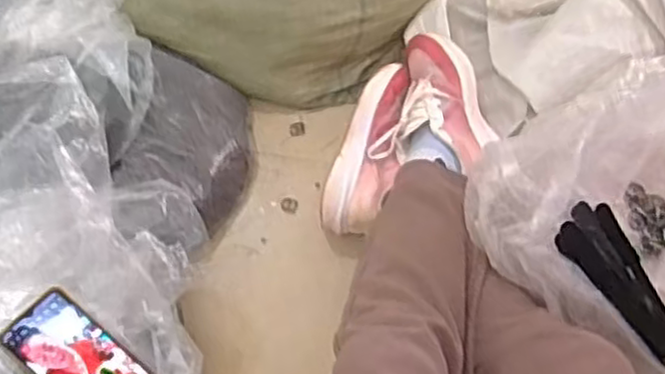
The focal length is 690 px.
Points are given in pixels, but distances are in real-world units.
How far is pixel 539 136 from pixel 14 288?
0.527 m

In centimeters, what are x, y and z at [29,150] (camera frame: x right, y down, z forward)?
(-29.1, -3.5, 67.0)

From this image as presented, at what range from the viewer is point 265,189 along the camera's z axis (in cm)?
92.3

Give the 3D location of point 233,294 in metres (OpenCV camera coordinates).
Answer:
(-0.125, 0.135, 0.870)

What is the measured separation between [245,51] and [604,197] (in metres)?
0.493

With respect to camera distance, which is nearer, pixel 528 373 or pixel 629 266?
pixel 528 373

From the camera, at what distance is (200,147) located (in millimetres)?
881

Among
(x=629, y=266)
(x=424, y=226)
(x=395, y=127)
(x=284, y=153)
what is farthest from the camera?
(x=284, y=153)

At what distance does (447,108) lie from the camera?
851 millimetres

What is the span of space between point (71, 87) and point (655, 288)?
0.586 metres

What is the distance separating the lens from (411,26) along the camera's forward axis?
96.7 cm

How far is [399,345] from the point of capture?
1.836 feet

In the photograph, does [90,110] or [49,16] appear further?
[49,16]

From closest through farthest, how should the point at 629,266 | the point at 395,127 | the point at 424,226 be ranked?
the point at 629,266
the point at 424,226
the point at 395,127

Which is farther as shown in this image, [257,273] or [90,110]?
[257,273]

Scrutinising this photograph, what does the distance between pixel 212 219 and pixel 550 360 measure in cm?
47.1

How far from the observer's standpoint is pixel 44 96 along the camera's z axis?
676 mm

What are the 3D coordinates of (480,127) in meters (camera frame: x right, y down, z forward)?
(0.187, -0.075, 0.871)

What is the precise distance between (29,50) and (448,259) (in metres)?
0.558

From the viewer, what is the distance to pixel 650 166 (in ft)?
2.244

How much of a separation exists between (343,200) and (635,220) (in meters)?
0.328

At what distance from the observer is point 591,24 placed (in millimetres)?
878

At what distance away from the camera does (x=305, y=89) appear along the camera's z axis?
95.5cm
